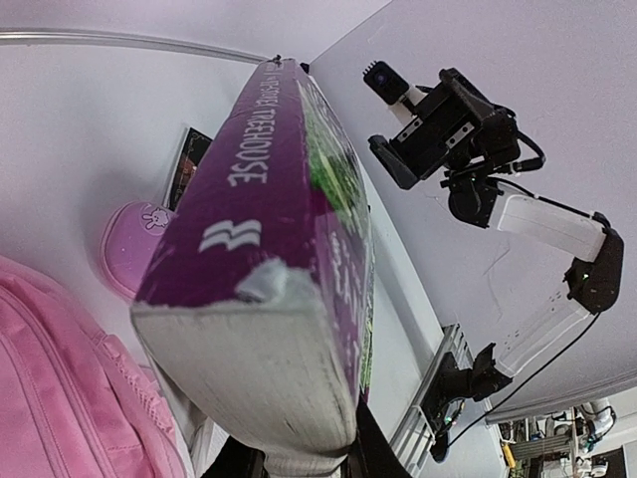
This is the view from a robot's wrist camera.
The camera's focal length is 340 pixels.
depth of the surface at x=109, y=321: 10.2 inches
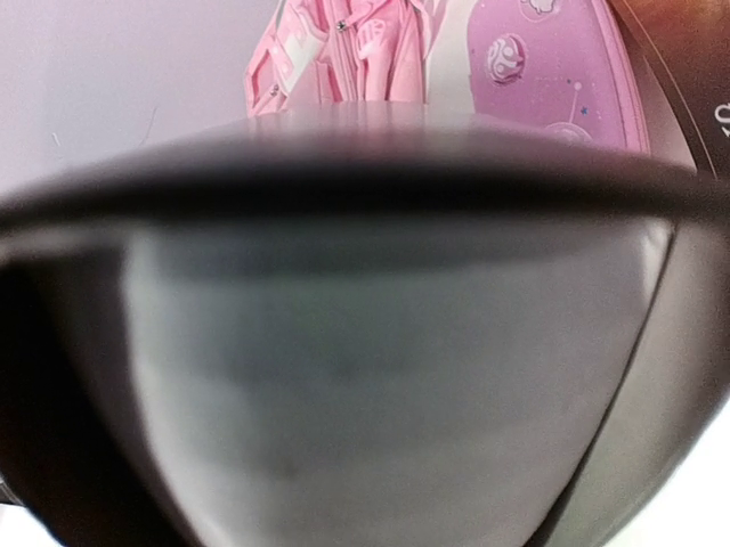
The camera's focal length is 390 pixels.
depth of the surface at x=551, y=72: 6.1 inches
